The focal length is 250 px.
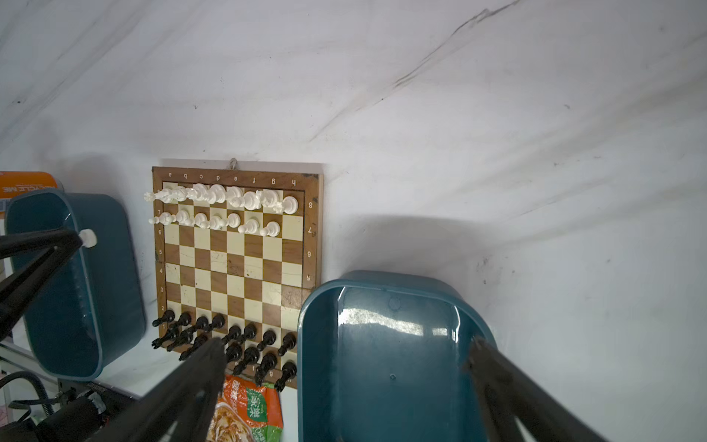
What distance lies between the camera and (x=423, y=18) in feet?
0.752

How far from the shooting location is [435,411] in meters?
0.276

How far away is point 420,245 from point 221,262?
24.0cm

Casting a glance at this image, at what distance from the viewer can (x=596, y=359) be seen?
23.3cm

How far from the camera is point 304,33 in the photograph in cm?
26.0

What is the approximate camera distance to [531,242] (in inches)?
9.16

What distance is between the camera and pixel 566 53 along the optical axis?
0.206 metres

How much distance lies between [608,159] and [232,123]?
0.373 m

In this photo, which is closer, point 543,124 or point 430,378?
point 543,124

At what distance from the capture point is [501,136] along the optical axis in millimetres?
227

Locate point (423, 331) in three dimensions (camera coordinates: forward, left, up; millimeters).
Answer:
(267, -72, -106)

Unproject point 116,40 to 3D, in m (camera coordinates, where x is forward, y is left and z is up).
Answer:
(0.328, 0.332, 0.236)

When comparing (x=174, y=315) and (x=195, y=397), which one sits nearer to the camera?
(x=195, y=397)

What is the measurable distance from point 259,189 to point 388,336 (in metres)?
0.209

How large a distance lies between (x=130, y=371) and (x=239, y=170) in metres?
0.386

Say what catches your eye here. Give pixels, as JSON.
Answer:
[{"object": "held pawn", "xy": [88, 237]}]

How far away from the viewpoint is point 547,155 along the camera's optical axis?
0.721ft

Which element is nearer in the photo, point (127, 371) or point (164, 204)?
point (164, 204)
